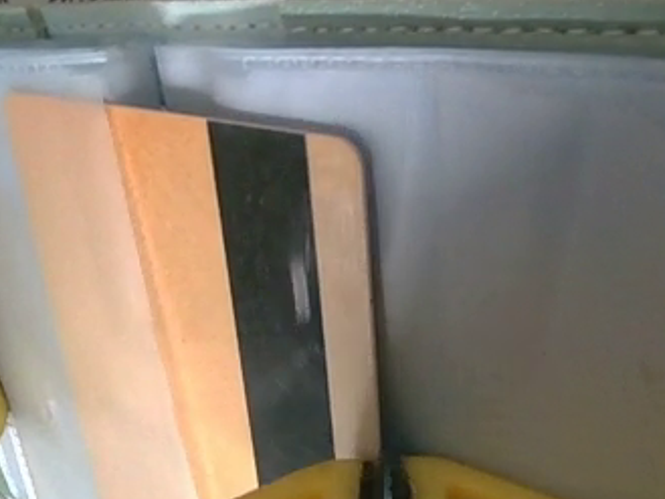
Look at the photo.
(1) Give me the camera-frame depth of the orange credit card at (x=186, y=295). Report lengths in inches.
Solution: 4 in
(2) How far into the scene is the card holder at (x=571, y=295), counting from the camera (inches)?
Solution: 3 in
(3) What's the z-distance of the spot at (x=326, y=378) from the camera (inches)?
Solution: 4 in
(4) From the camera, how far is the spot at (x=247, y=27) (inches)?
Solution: 3 in
